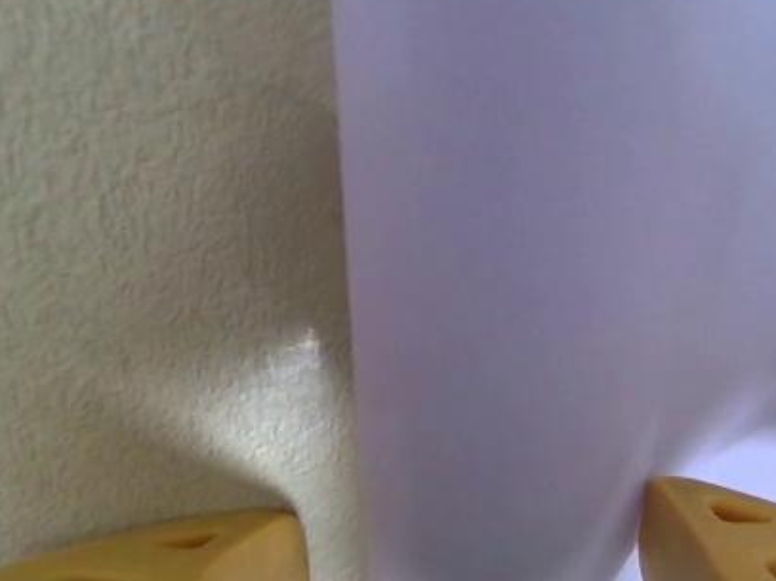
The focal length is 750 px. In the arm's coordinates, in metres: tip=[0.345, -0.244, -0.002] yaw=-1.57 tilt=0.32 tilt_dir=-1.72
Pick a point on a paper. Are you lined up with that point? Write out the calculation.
Paper: pixel (662, 170)
Going straight down, the gripper lands at: (450, 513)
Gap right in the image ≈ 0.018 m
Gap up in the image ≈ 0.048 m
Image right, in the arm's axes = (cos(yaw), sin(yaw)) = (cos(-1.57), sin(-1.57)) = (0.001, -1.000)
Image up, in the arm's axes = (-sin(yaw), cos(yaw)) = (1.000, 0.001)
Move = gap right × image right + gap up × image up = 0.018 × (0.001, -1.000) + 0.048 × (1.000, 0.001) = (0.048, -0.018) m
Goal = tip + move = (0.345, -0.244) + (0.048, -0.018) = (0.393, -0.262) m
Length of the move = √(0.048² + (-0.018)²) = 0.051 m
Lined up (within 0.02 m)? 0.051 ≥ 0.02, so no
